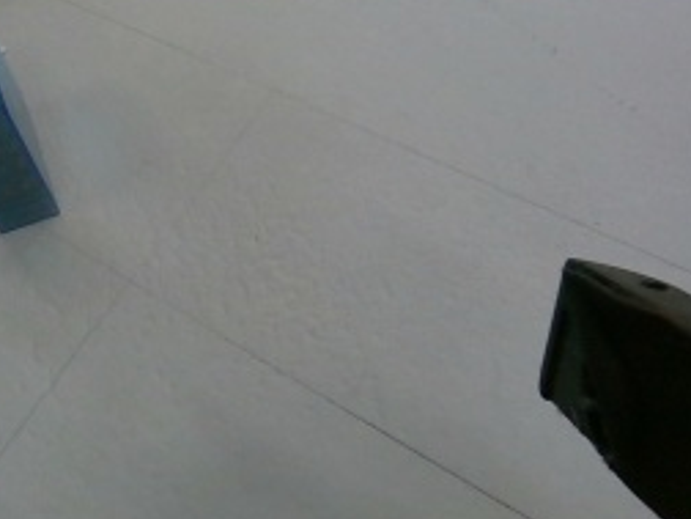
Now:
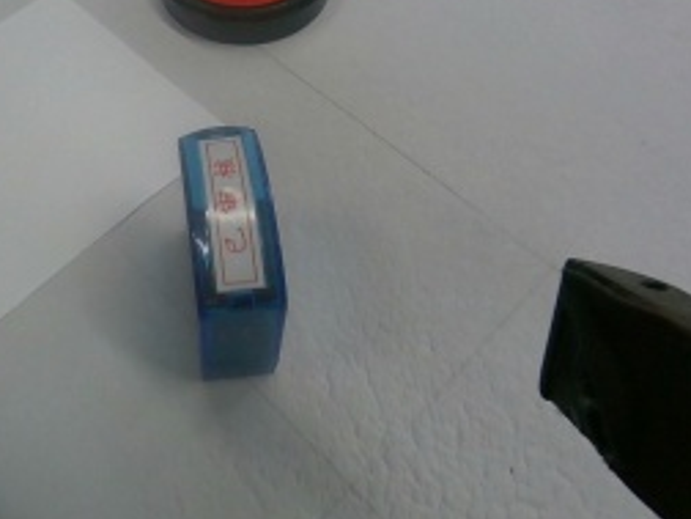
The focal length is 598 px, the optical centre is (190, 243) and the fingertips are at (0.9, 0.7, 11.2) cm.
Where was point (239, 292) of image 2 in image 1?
out of view
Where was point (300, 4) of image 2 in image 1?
out of view
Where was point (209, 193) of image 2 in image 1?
out of view
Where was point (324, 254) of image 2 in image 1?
[91, 120]
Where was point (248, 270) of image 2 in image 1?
out of view
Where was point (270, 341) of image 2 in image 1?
[31, 170]
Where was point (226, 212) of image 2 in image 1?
out of view
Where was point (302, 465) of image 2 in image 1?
[90, 275]
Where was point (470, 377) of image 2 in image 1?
[217, 181]
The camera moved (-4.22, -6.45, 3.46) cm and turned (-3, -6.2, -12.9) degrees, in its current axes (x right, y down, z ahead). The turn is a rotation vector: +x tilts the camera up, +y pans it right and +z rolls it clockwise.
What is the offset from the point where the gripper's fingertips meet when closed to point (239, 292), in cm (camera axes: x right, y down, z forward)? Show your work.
Same point in image 1: out of view, so can't triangulate
Estimated depth ≈ 12.4 cm
Right of the camera = (x - centre x) * depth / focal length = (239 - 190) * 12.4 / 598 = 1.0 cm
Down from the camera = (y - centre y) * depth / focal length = (292 - 243) * 12.4 / 598 = 1.0 cm
Offset = (right, down, depth) - fingertips = (1.0, 1.0, 12.4) - (0.9, 0.7, 11.2) = (0.1, 0.3, 1.2) cm
Is that point where the fingertips would close? maybe
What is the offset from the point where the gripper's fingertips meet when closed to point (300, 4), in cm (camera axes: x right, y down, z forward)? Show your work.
Same point in image 1: out of view, so can't triangulate
Estimated depth ≈ 21.7 cm
Right of the camera = (x - centre x) * depth / focal length = (300 - 190) * 21.7 / 598 = 4.0 cm
Down from the camera = (y - centre y) * depth / focal length = (4 - 243) * 21.7 / 598 = -8.7 cm
Offset = (right, down, depth) - fingertips = (4.0, -8.7, 21.7) - (0.9, 0.7, 11.2) = (3.1, -9.4, 10.5) cm
Is that point where the fingertips would close? no
